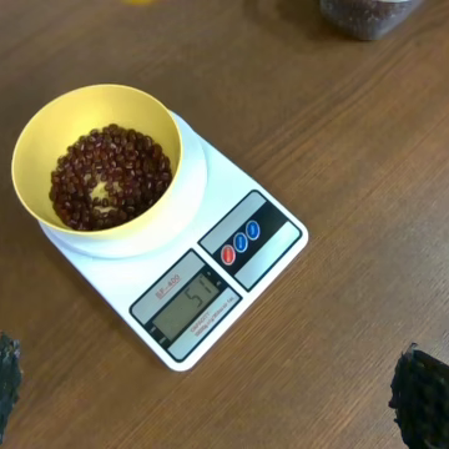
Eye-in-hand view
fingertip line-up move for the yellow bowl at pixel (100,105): Left by 3.4 inches, then up by 0.7 inches.
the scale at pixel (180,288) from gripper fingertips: 8.5 inches.
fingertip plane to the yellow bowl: 9.9 inches.
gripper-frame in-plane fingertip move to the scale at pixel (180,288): Left by 1.0 inches, then down by 4.2 inches.
